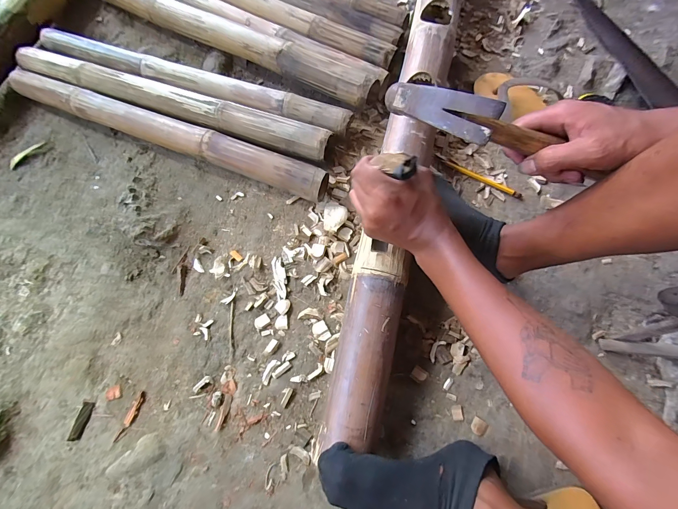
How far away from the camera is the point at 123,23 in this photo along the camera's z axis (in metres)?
0.657

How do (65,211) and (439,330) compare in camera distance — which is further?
(65,211)

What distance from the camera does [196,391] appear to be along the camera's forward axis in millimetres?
470

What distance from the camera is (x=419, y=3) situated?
1.803ft

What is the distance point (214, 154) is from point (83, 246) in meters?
0.292

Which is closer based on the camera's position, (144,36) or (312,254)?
(312,254)

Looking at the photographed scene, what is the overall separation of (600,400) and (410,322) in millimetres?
278

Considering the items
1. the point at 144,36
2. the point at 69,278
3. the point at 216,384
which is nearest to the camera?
the point at 216,384

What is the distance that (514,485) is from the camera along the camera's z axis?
0.412 meters

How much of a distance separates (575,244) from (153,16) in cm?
80.9

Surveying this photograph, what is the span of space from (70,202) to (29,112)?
23.3cm

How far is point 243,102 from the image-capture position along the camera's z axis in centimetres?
53.1

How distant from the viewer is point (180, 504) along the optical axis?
0.422 meters

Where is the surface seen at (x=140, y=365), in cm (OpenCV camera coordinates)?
(-31.9, 17.9, 49.1)

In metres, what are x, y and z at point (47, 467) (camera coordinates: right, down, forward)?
(-0.435, 0.318, 0.456)

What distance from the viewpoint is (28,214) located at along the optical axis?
560 mm

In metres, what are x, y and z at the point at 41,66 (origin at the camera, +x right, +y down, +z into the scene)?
(-0.567, -0.359, 0.582)

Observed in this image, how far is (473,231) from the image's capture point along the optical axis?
41.4 centimetres

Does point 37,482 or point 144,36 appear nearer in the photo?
point 37,482

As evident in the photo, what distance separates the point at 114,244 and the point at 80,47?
404 mm

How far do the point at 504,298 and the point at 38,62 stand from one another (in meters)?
0.883

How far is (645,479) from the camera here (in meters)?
0.184

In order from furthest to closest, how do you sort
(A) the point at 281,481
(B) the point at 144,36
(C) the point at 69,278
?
(B) the point at 144,36, (C) the point at 69,278, (A) the point at 281,481
